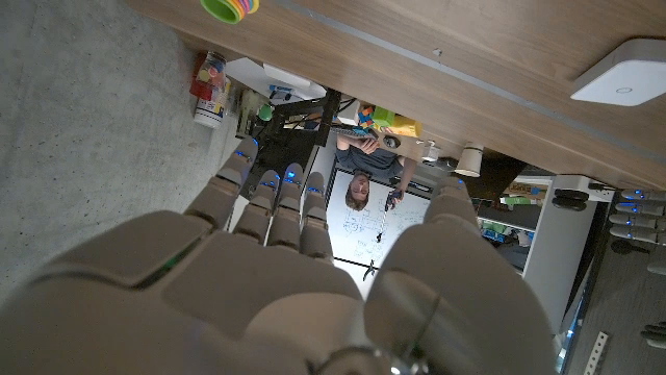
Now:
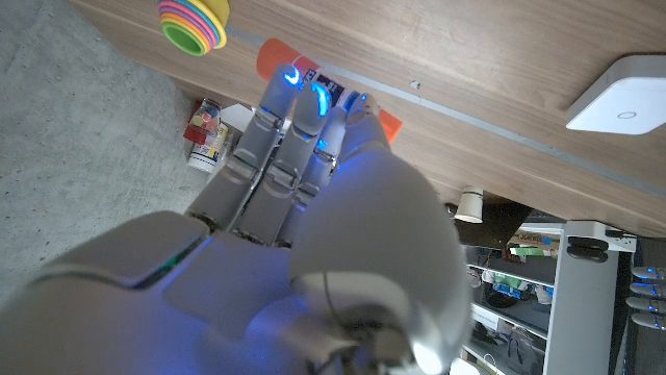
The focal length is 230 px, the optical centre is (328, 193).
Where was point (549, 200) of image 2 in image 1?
[544, 157]
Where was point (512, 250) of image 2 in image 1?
[502, 200]
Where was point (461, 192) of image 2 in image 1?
[463, 147]
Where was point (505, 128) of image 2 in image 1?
[515, 94]
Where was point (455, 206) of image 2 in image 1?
[455, 161]
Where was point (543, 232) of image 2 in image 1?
[533, 183]
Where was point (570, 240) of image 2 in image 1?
[556, 192]
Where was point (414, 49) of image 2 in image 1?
[443, 20]
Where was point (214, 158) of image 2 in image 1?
[220, 114]
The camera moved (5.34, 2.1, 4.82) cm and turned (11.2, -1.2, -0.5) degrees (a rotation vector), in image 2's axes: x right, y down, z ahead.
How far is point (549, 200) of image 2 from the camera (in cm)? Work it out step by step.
Same point in image 1: (544, 157)
Lens distortion: small
With the camera's turn undone = (544, 157) rotated by (-11.2, 1.2, 0.5) degrees = (551, 204)
Disparity in y = 204 − 200 = 4 px, too small to triangulate
Estimated depth ≈ 61.3 cm
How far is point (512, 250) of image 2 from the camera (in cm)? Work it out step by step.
Same point in image 1: (502, 200)
Lens distortion: small
With the camera's turn undone = (502, 200) rotated by (-11.2, 1.2, 0.5) degrees = (514, 248)
Disparity in x = 514 − 512 = 2 px, too small to triangulate
Estimated depth ≈ 180.9 cm
